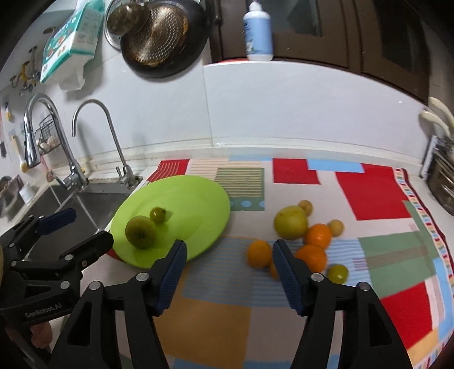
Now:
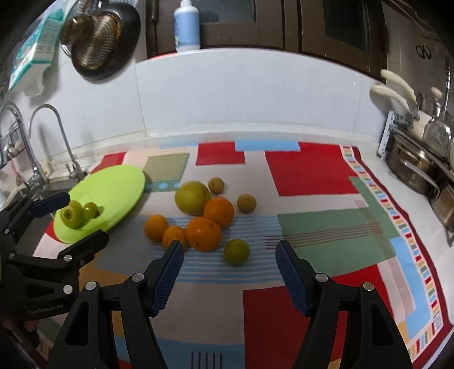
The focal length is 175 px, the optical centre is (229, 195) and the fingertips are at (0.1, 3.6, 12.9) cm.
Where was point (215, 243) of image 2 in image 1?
[322, 268]
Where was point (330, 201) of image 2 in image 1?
[393, 225]
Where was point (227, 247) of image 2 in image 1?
[330, 271]
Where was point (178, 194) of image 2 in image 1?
[280, 219]
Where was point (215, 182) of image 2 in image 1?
[307, 205]
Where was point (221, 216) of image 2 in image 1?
[324, 242]
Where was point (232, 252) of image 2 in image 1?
[336, 275]
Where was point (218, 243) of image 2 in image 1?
[323, 268]
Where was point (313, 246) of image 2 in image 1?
[386, 266]
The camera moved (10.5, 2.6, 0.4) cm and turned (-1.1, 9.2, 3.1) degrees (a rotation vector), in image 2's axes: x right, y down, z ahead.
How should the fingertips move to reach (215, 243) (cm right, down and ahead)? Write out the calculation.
Same point in image 1: (322, 268)
Lens distortion: too large to triangulate
Estimated depth: about 19.0 cm
Right of the camera: about -1.5 cm
Down from the camera: about 5.4 cm
From the fingertips = (right, down, depth) - fingertips = (-1.5, 5.4, 19.0) - (0.1, 3.6, 12.9) = (-1.6, 1.8, 6.1) cm
Between the fingers? no
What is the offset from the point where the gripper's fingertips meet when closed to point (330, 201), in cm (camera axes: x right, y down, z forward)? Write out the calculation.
Same point in image 1: (393, 225)
Lens distortion: too large to triangulate
Estimated depth: about 26.5 cm
Right of the camera: about 17.3 cm
Down from the camera: about 1.2 cm
From the fingertips = (right, down, depth) - fingertips = (17.3, 1.2, 26.5) - (0.1, 3.6, 12.9) = (17.2, -2.4, 13.6) cm
Between the fingers? no
